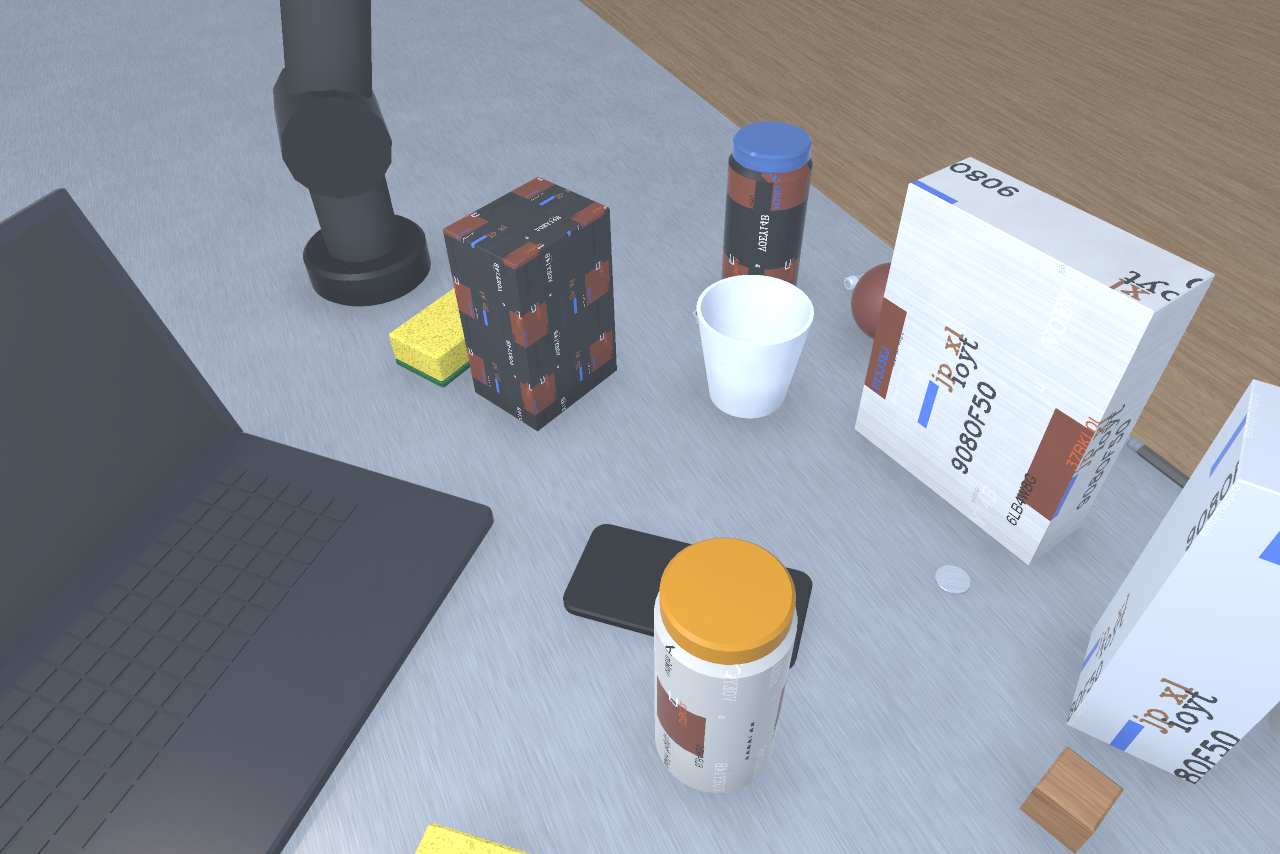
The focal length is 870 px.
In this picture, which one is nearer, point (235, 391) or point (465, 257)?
point (465, 257)

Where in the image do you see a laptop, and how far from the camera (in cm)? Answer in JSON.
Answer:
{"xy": [179, 578], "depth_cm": 56.4}

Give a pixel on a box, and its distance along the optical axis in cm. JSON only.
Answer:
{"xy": [1197, 611], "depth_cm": 39.9}

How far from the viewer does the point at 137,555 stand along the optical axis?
57.7cm

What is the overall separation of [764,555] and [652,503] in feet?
0.723

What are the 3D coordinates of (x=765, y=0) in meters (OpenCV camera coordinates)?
(0.450, -1.529, 3.117)

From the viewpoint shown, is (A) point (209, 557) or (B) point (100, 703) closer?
(B) point (100, 703)

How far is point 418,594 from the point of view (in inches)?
21.73

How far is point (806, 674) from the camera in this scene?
52.1cm

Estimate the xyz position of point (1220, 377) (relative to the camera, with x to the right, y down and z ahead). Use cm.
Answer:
(110.0, -9.4, 164.8)

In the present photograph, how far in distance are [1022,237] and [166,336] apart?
1.821 ft

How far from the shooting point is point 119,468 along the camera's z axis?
0.577 m

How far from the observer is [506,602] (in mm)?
561

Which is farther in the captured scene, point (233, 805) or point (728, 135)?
point (728, 135)

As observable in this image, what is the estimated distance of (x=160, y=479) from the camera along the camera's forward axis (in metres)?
0.603

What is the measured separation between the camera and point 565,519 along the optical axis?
1.998ft

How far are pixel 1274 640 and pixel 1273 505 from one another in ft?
0.262

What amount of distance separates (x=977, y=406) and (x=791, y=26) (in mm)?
2752

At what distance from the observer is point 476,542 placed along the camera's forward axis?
58.6cm
